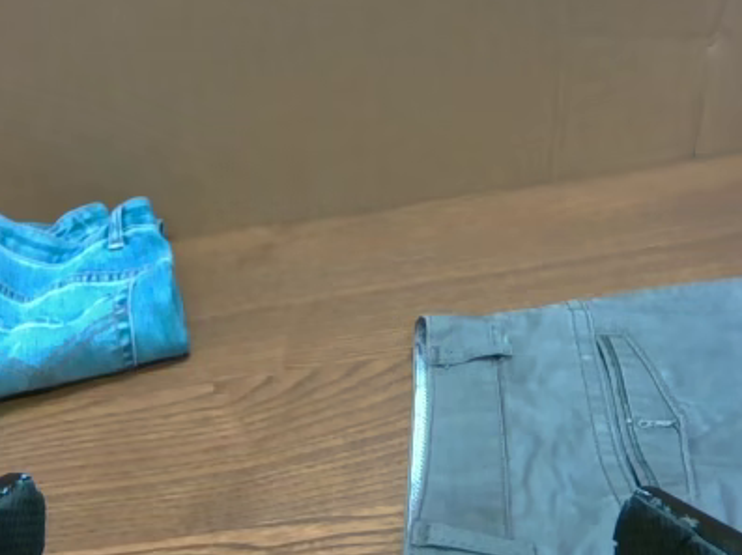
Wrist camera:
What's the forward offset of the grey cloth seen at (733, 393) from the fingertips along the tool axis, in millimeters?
Roughly 186 mm.

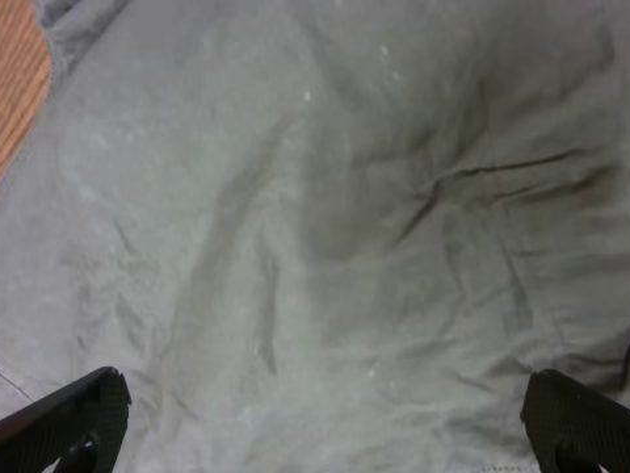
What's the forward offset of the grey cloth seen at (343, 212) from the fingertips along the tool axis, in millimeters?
Roughly 118 mm.

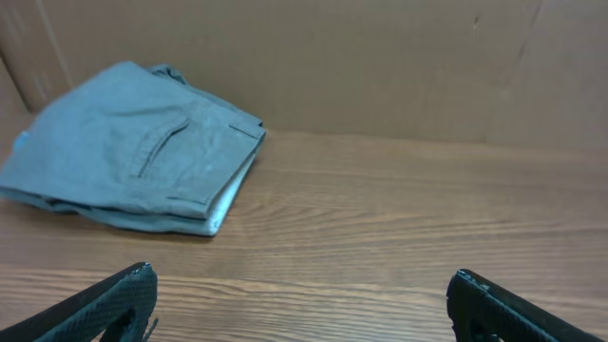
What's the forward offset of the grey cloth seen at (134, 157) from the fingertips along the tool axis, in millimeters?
Roughly 262 mm.

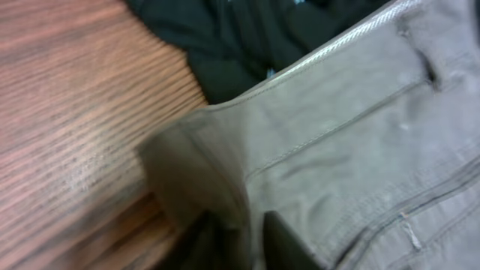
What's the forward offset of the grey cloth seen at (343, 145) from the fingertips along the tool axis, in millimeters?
Roughly 50 mm.

